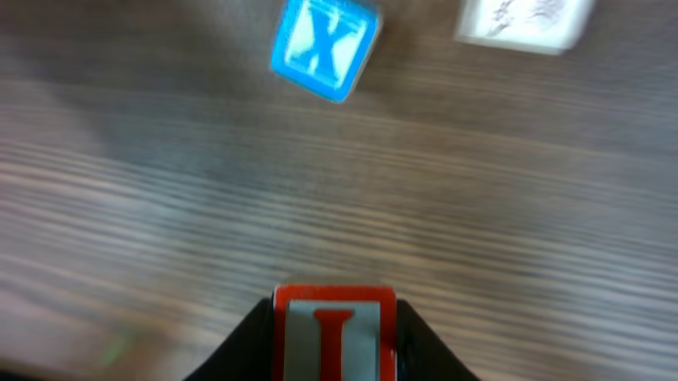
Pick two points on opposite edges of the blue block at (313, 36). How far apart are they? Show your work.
Real span ≈ 2.9 cm
Edge pixels: (279, 21), (365, 59)
Span in the image = √((365 - 279)² + (59 - 21)²) = 94 px
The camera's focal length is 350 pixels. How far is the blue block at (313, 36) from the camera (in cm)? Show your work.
Distance = focal length × real span / span in the image = 350 × 2.9 / 94 = 10.8 cm
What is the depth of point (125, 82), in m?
0.158
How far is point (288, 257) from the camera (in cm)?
18.7
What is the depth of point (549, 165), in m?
0.141
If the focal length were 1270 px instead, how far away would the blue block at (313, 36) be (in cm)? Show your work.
Distance = focal length × real span / span in the image = 1270 × 2.9 / 94 = 39.2 cm
